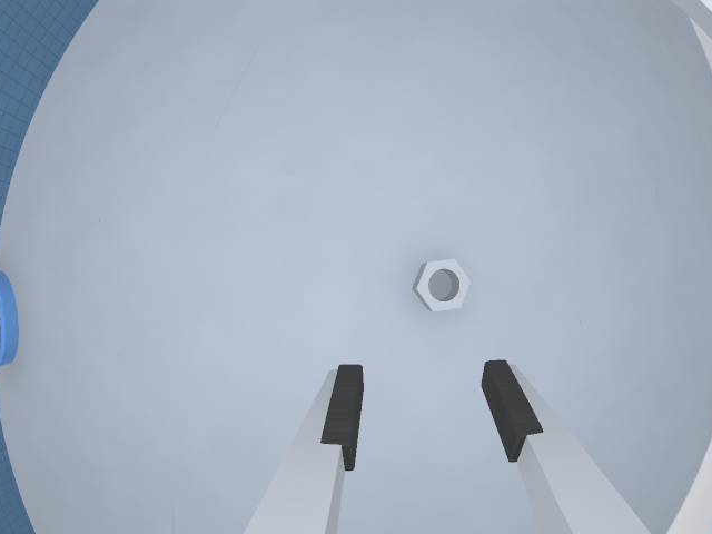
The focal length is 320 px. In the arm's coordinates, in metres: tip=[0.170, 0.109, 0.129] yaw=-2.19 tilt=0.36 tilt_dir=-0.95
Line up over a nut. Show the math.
Nut: pixel (455, 290)
Spot straight below the gripper: (392, 334)
Gap right in the picture ≈ 0.033 m
Gap up in the picture ≈ 0.024 m
Picture right, in the arm's axes = (cos(yaw), sin(yaw)) = (cos(-2.19), sin(-2.19)) = (-0.580, -0.814)
Picture up, in the arm's axes = (-sin(yaw), cos(yaw)) = (0.814, -0.580)
Move = gap right · picture right + gap up · picture up = 0.033 · (-0.580, -0.814) + 0.024 · (0.814, -0.580) = (0.000, -0.041) m
Goal = tip + move = (0.170, 0.109) + (0.000, -0.041) = (0.170, 0.068) m
Length of the move = √(0.000² + (-0.041)²) = 0.041 m
Lined up before the move (within 0.02 m)? 0.041 ≥ 0.02, so no
